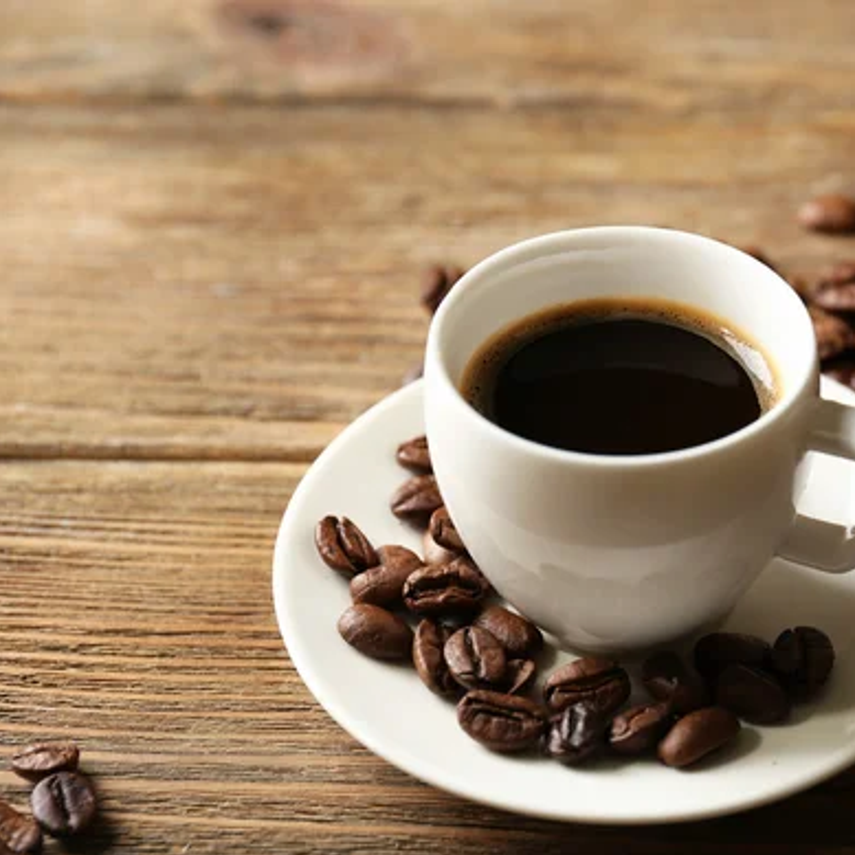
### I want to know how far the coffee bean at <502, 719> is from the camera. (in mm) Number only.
342

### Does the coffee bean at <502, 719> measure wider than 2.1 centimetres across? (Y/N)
N

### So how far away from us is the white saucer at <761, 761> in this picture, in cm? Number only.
34.0

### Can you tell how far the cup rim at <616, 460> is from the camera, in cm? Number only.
32.9

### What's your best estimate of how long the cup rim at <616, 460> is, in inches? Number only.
2.4

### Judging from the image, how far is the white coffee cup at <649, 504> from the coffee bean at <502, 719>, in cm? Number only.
4.2

